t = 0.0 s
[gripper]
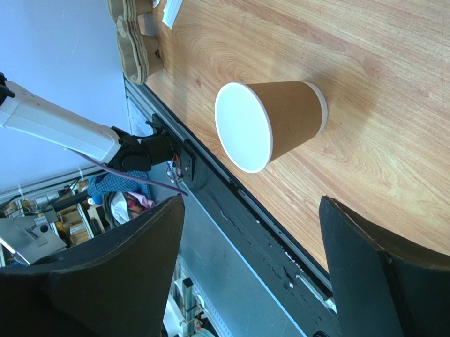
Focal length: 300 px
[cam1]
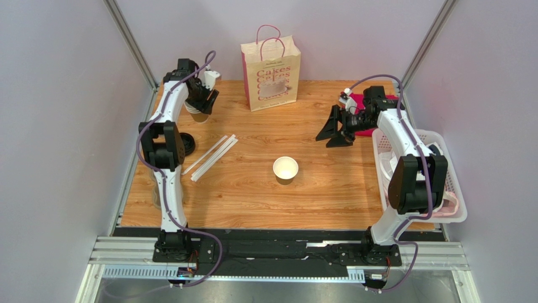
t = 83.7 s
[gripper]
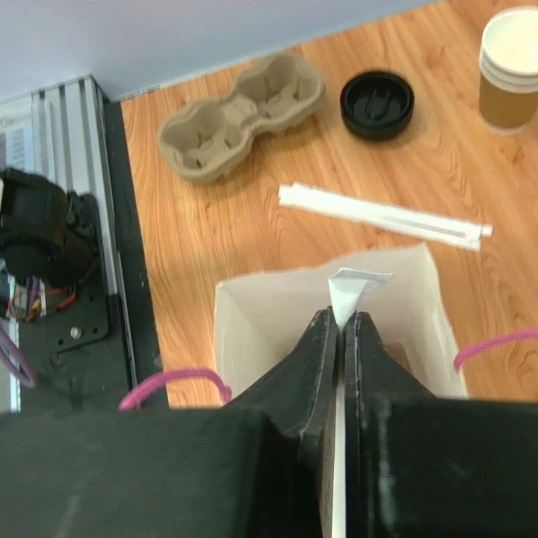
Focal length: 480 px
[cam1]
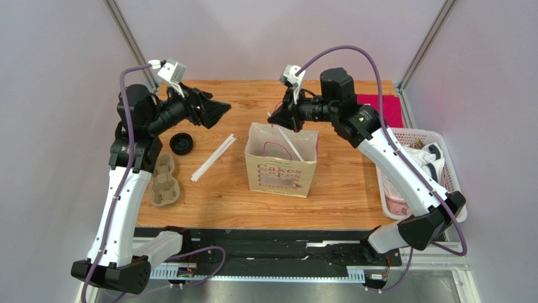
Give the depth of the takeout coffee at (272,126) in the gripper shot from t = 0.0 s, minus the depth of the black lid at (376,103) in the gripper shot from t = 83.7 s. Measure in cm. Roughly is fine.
-35
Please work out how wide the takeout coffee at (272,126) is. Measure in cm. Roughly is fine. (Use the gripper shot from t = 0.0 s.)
7
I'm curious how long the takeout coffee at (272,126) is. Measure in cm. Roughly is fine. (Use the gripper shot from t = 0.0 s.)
11
